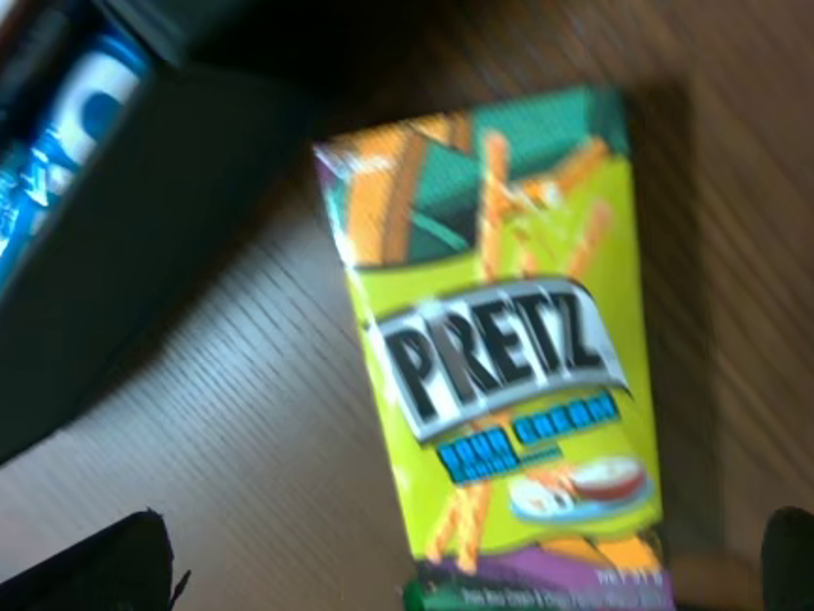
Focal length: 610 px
<question>Hey, is the green-and-orange Pretz packet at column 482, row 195 within 0.17 meters of your fingertips right now?
A) Yes B) No</question>
<answer>A</answer>
